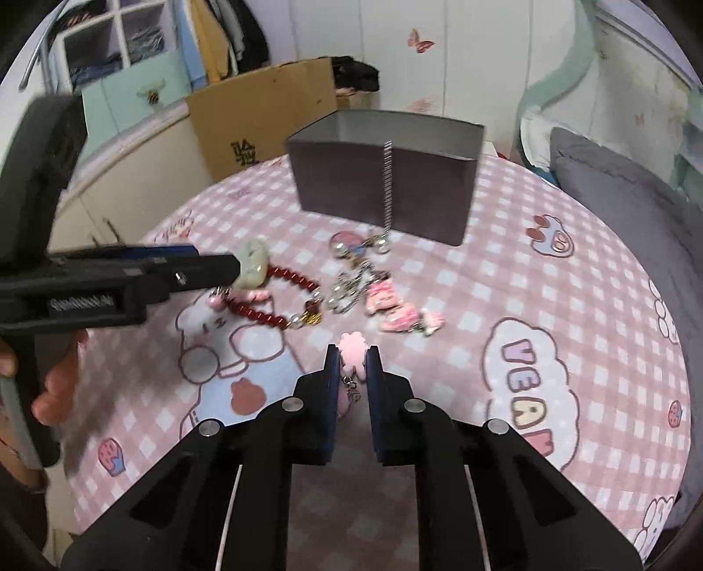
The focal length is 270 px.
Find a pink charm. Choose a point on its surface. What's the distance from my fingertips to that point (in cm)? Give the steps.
Where the fingertips would meet: at (353, 361), depth ≈ 12.9 cm
Pink charm: at (382, 296), depth ≈ 15.4 cm
Forward = object depth − fingertip depth = 15.4 − 12.9 = 2.5 cm
Right of the fingertips ≈ 1.7 cm
Down from the fingertips ≈ -3.1 cm
Straight-line distance = √(forward² + right² + down²) = √(2.5² + 1.7² + (-3.1)²) = 4.3 cm
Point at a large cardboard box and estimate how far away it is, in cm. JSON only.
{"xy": [242, 117], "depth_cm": 67.7}
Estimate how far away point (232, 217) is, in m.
0.236
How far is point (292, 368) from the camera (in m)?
0.136
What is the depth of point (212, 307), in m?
0.164
